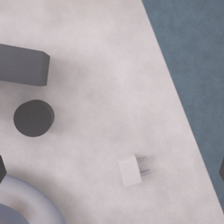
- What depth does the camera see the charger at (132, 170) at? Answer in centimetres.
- Approx. 29.8 cm
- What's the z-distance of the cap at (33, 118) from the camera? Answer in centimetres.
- Approx. 26.4 cm
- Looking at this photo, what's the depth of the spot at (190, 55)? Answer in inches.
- Approx. 47.5 in
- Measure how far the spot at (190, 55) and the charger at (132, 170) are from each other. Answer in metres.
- Approx. 1.088 m
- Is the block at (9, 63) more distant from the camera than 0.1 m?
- Yep
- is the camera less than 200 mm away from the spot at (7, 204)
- Nope
